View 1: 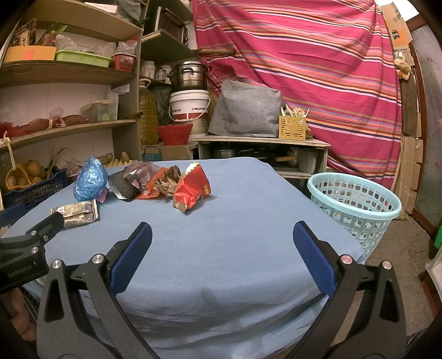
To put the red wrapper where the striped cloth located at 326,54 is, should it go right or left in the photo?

Right.

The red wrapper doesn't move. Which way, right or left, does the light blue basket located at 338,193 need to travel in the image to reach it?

Left.

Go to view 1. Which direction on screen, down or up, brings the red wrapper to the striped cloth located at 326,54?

Up.

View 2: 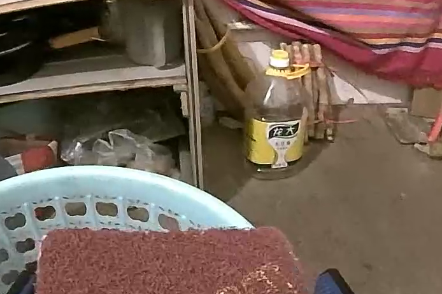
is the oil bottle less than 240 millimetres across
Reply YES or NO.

YES.

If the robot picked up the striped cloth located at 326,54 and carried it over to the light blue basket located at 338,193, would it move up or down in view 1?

Down.

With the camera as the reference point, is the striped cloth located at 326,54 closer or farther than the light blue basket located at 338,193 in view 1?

Farther.

